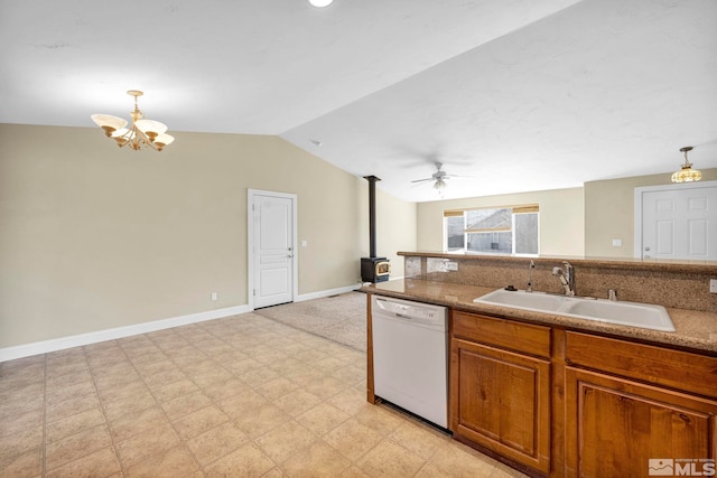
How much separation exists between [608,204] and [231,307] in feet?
21.6

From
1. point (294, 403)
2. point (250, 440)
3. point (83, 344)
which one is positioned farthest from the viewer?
point (83, 344)

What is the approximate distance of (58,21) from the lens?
1.82m

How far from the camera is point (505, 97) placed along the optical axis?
135 inches

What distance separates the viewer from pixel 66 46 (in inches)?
80.4

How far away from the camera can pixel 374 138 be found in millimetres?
4844

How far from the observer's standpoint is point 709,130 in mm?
3547

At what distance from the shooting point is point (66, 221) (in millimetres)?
3547

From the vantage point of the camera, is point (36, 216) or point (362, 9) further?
point (36, 216)

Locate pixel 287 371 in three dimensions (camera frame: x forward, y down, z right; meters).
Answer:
(2.90, 1.25, -0.67)

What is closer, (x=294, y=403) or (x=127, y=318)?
(x=294, y=403)

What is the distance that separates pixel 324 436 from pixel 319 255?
4.31m

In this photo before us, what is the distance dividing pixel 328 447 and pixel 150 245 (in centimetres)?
361

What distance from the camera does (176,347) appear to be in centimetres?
352

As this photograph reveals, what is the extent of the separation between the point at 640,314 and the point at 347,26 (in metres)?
2.54

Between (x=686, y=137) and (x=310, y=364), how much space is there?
16.9ft

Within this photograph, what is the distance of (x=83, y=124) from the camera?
3551 millimetres

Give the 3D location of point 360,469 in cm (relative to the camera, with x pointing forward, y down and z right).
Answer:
(168, 126, 1)

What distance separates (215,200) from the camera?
4.68 metres

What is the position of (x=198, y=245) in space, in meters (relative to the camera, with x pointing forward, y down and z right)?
(4.52, 0.10, -2.34)

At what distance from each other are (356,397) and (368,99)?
10.8 feet

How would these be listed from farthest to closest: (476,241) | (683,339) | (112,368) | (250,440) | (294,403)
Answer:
(476,241) > (112,368) > (294,403) > (250,440) > (683,339)

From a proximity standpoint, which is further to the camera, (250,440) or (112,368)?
(112,368)
